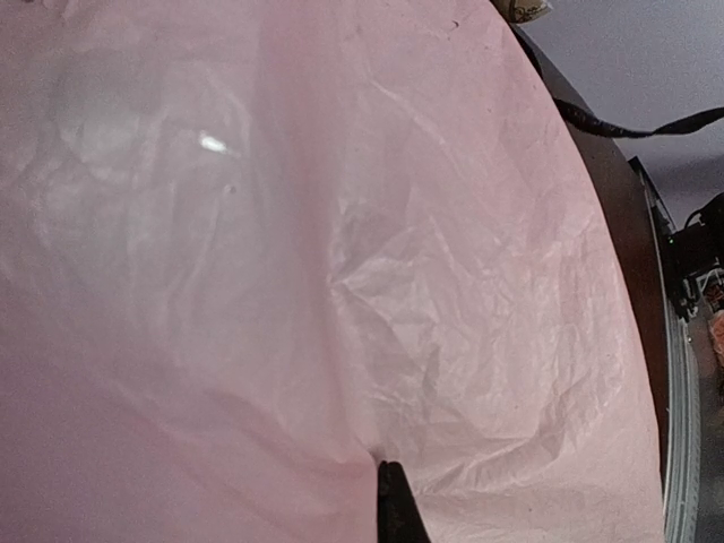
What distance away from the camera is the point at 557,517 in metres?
0.118

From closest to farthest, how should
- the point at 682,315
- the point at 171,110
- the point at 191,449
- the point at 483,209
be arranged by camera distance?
1. the point at 191,449
2. the point at 171,110
3. the point at 483,209
4. the point at 682,315

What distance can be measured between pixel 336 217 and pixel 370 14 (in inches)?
3.92

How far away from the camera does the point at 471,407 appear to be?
109 millimetres

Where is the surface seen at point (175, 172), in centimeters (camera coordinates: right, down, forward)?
(-5.4, -3.1, 9.3)

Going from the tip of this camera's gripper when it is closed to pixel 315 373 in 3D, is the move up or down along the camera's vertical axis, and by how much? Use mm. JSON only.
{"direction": "up", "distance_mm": 29}

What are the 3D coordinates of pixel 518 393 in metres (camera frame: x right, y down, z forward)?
(0.049, 0.037, 0.118)

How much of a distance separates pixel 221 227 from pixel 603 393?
0.499ft

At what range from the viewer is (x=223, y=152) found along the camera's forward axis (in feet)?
0.330

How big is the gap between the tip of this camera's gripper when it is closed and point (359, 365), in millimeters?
32

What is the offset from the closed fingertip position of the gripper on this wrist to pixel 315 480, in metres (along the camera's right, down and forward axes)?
(-0.015, -0.003, -0.005)

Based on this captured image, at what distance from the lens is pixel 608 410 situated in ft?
0.432

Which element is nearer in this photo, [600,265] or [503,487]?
[503,487]

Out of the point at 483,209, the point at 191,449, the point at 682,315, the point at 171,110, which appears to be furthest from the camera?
the point at 682,315

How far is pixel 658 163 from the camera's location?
0.532 m

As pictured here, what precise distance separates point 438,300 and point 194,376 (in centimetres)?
7.3

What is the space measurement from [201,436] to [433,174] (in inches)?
4.21

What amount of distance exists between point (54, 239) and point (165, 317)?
0.118 ft

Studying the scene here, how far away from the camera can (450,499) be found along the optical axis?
103 millimetres

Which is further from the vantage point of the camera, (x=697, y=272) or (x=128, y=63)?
(x=697, y=272)

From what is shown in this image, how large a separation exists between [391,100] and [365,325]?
84 mm

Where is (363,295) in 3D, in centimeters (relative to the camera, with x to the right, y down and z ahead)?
(-0.2, 0.4, 10.8)

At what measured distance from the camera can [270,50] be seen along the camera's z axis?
11.6 cm

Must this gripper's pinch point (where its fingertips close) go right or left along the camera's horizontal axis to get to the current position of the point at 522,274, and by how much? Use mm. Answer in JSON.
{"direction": "right", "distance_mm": 53}

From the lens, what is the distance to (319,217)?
110 mm

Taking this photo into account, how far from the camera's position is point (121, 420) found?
0.069 meters

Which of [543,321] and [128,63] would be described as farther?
[543,321]
